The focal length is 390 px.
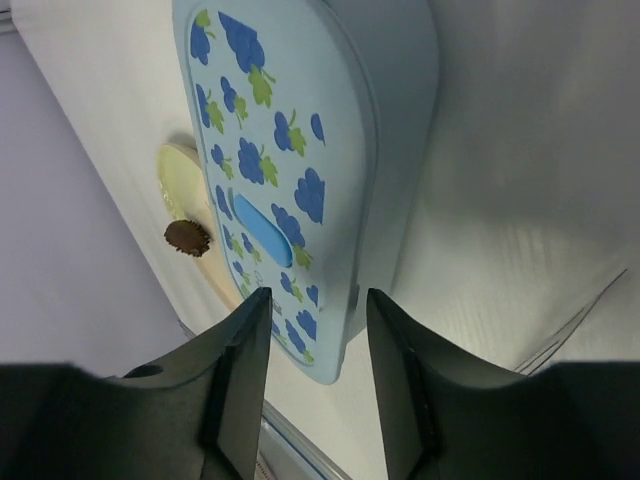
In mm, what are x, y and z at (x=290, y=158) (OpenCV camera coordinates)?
(-11, -27, 123)

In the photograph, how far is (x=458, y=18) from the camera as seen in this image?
0.114 metres

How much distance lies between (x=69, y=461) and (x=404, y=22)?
11.6 centimetres

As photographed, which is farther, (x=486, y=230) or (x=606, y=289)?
(x=486, y=230)

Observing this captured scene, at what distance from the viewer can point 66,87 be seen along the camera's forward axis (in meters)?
0.633

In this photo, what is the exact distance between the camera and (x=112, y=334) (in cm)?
94.8

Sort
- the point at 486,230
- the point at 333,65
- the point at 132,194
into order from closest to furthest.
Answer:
the point at 333,65, the point at 486,230, the point at 132,194

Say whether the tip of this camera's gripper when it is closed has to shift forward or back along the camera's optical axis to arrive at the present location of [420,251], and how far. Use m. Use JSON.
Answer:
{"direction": "forward", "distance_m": 0.028}

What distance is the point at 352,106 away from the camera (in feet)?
0.319

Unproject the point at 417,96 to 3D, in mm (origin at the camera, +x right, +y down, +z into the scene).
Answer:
(28, -44, 116)

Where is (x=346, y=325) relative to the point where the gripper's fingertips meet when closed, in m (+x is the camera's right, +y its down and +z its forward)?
(0.011, 0.014, 0.014)

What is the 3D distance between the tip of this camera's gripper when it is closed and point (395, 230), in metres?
0.040

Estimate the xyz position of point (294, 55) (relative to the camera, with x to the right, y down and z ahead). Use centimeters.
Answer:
(-0.8, -4.8, 9.9)

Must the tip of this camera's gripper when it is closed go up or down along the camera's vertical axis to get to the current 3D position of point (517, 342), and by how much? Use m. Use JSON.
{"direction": "down", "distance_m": 0.021}

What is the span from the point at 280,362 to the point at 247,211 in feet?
1.062

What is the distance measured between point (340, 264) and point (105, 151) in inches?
25.23

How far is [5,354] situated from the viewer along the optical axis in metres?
0.824

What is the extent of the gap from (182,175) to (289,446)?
0.488 meters

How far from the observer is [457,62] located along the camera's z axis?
0.121 m

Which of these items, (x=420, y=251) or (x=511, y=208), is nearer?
(x=511, y=208)

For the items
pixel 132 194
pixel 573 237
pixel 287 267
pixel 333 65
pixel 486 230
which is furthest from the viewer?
pixel 132 194

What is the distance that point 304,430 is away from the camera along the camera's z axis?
1.725ft

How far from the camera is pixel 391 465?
0.094 meters

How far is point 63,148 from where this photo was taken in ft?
2.712

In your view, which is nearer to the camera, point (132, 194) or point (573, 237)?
point (573, 237)

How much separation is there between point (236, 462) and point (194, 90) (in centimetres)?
13.0

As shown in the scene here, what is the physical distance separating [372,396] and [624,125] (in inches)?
9.90
